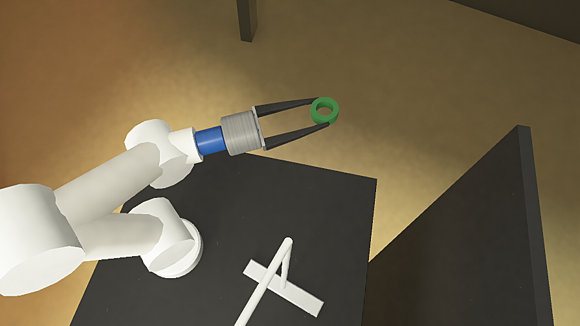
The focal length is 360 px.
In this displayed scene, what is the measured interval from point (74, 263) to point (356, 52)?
6.300 feet

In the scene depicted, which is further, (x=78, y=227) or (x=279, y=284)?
(x=279, y=284)

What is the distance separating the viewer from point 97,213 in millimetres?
474

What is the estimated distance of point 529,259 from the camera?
0.478 m

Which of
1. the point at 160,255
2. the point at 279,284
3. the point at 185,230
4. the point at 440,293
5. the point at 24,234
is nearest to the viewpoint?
the point at 24,234

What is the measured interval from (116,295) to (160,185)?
0.759 feet

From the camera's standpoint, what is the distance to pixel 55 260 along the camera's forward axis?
0.399m

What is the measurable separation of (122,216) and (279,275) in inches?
12.29

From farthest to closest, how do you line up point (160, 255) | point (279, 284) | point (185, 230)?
point (279, 284)
point (185, 230)
point (160, 255)

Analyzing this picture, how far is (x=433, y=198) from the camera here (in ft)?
5.496

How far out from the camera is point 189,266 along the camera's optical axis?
677 millimetres

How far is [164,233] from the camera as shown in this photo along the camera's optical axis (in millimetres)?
584

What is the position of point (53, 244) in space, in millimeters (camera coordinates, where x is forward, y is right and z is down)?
(384, -251, 87)

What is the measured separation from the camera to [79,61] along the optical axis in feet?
6.477

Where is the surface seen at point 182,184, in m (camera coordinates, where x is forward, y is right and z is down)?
(0.786, -0.234, 0.047)

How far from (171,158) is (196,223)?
0.194 metres

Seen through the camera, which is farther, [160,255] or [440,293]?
[440,293]

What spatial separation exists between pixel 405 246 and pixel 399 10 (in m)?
1.734

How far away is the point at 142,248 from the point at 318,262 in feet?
1.103

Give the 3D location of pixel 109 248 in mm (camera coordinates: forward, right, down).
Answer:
(488, -244, 115)

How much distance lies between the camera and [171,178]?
0.651m

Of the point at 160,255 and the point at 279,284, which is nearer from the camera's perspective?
the point at 160,255

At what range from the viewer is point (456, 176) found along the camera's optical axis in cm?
173.1
